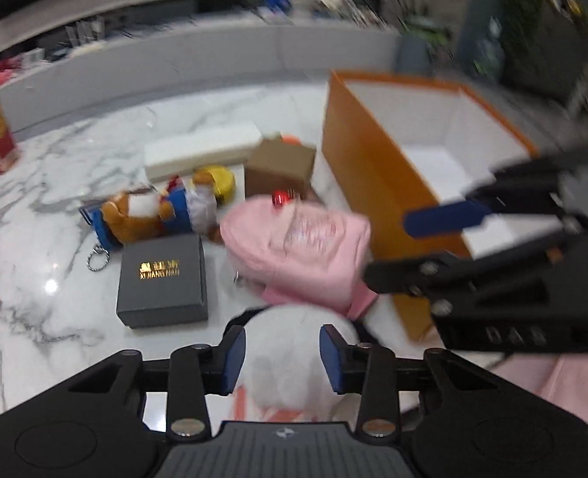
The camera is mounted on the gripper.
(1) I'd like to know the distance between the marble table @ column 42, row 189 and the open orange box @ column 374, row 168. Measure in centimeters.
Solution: 45.1
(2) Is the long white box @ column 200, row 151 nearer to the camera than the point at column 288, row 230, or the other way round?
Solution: point at column 288, row 230
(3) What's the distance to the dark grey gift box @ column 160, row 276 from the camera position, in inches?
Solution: 10.0
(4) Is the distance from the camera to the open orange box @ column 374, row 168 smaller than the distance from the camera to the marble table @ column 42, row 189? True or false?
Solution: true
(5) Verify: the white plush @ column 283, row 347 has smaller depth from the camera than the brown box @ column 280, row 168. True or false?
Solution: true
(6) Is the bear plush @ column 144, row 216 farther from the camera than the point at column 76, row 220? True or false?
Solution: false
